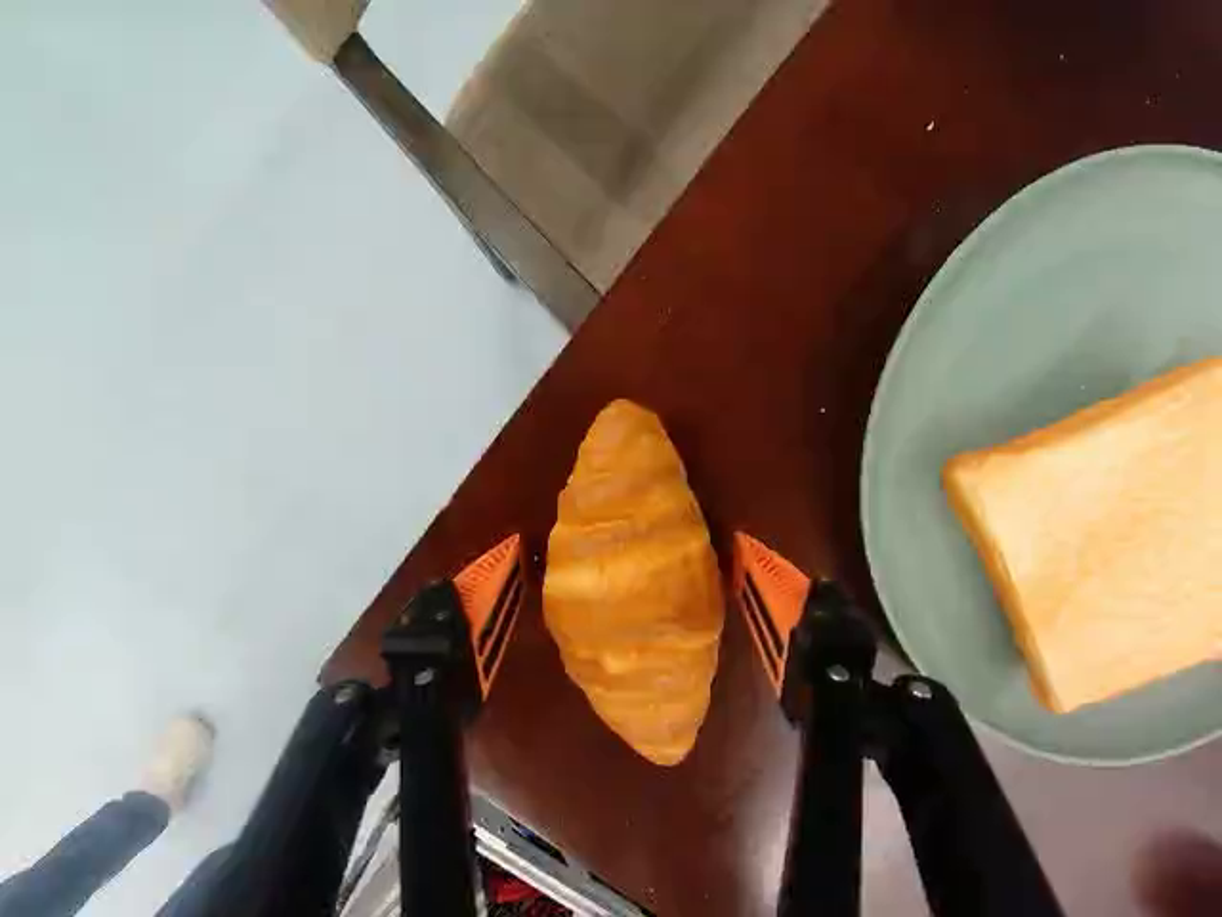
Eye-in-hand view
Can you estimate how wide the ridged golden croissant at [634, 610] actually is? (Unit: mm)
Best guess: 64 mm.

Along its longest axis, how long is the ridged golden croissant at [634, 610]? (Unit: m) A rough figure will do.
It measures roughly 0.12 m.

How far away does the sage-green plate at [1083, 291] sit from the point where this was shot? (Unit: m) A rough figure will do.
0.18 m from the camera.

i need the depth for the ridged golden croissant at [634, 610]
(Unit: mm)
I'd estimate 154 mm.

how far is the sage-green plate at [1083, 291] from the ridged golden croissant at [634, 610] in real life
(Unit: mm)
That's roughly 224 mm.

